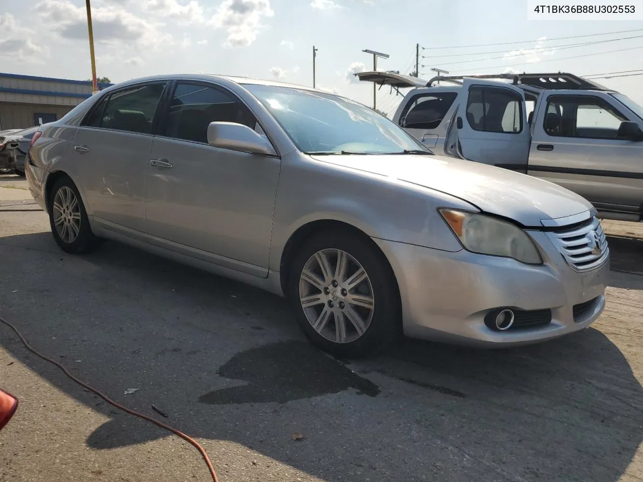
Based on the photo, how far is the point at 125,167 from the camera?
178 inches

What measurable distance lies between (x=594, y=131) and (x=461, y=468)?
20.1 ft

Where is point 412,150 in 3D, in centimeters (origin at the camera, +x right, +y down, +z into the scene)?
(67, -67, 427)

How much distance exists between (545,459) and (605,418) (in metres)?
0.56

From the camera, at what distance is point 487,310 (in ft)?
9.42

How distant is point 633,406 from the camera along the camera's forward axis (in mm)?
2915

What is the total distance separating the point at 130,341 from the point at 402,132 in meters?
2.61

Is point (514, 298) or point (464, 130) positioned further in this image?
point (464, 130)

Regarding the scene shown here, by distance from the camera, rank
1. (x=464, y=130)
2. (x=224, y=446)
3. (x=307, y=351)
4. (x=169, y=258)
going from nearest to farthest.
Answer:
(x=224, y=446), (x=307, y=351), (x=169, y=258), (x=464, y=130)

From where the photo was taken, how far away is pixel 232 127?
11.7 ft

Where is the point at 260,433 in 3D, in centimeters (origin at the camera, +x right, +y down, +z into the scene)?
(-27, 84, 253)

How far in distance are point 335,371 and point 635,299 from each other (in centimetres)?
300

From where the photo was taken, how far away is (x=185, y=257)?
4.19m

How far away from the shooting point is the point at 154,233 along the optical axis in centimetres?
438

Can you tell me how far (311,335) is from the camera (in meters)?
3.43

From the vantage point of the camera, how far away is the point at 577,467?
238 centimetres

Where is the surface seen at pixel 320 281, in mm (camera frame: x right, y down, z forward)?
(-3, 235, 3373)

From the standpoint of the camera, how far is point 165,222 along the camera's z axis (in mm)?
4244

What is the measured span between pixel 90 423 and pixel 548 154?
653 cm

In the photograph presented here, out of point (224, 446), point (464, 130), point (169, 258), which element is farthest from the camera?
point (464, 130)

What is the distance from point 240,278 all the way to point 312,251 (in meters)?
0.71

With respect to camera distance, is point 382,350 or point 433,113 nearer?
point 382,350

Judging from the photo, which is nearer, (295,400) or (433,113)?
(295,400)
